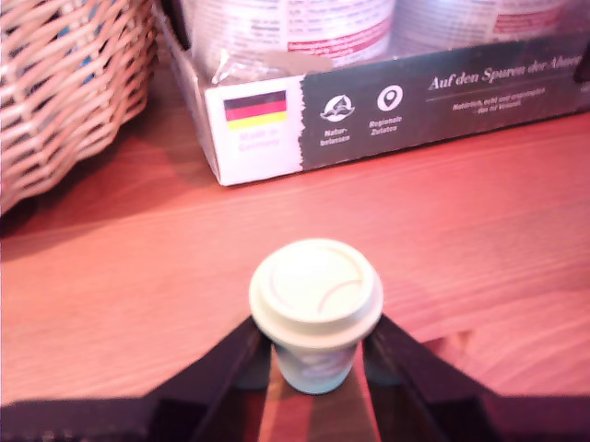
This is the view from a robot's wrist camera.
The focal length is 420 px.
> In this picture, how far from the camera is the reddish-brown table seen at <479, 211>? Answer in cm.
19.3 cm.
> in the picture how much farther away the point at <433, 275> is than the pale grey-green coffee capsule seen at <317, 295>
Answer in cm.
7.1 cm.
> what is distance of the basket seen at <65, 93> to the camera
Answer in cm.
16.7 cm.
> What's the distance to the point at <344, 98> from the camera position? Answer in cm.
18.5 cm.
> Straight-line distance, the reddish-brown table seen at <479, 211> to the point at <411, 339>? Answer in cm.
11.1 cm.
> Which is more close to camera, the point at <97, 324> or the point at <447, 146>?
The point at <97, 324>.
